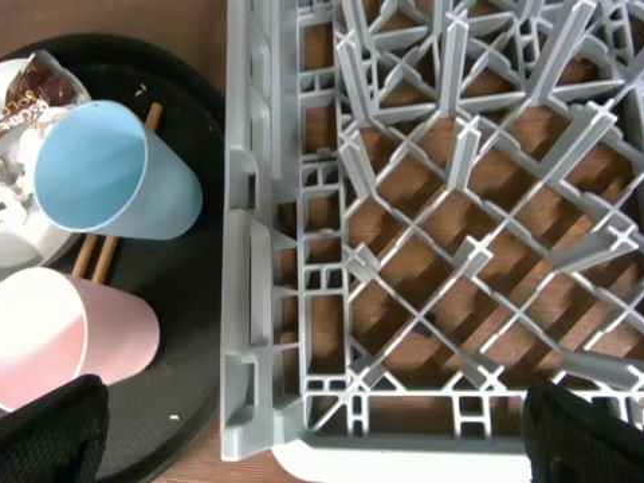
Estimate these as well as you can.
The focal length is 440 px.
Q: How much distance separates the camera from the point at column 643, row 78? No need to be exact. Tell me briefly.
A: In this image, the depth of the point at column 643, row 78 is roughly 25 cm.
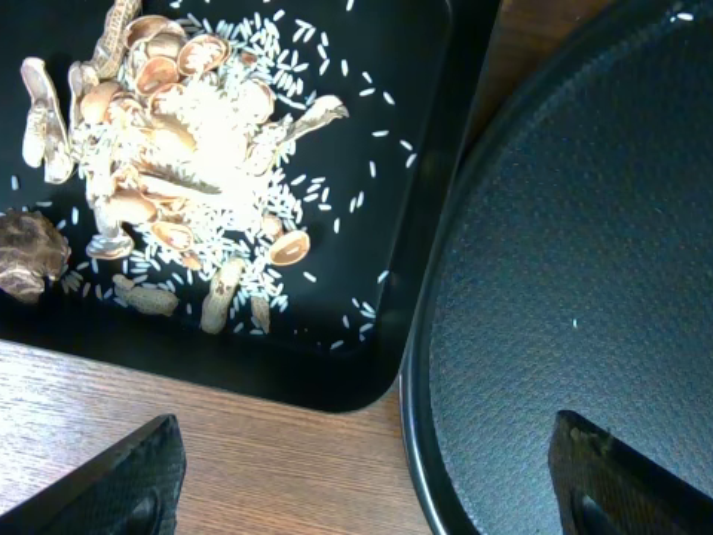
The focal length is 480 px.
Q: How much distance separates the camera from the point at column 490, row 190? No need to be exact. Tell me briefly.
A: In this image, the depth of the point at column 490, row 190 is roughly 21 cm.
